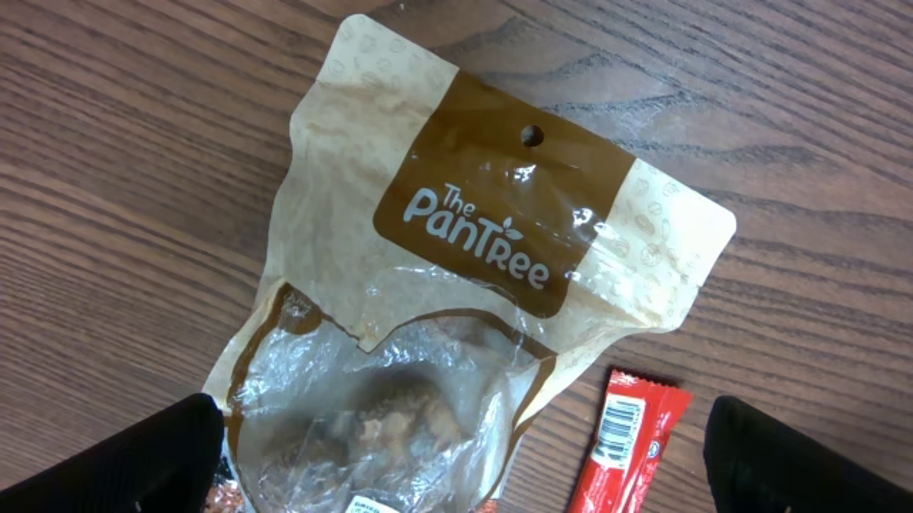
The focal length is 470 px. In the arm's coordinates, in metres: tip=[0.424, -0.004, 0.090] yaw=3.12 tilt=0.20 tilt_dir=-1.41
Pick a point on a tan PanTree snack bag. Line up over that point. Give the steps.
Tan PanTree snack bag: pixel (487, 244)
Spot straight below the gripper: (461, 306)
Error right in the picture ~ 0.008 m
Error up in the picture ~ 0.022 m
Picture right, in the arm's axes = (cos(yaw), sin(yaw)) = (cos(3.12), sin(3.12)) = (-1.000, 0.022)
Picture up, in the arm's axes = (-sin(yaw), cos(yaw)) = (-0.022, -1.000)
Move = error right * picture right + error up * picture up = 0.008 * (-1.000, 0.022) + 0.022 * (-0.022, -1.000) = (-0.008, -0.022) m
Target = tip + move = (0.424, -0.004) + (-0.008, -0.022) = (0.416, -0.026) m
Length of the move = sqrt((-0.008)**2 + (-0.022)**2) = 0.023 m
Lined up already (within 0.02 m)? 0.023 >= 0.02, so no
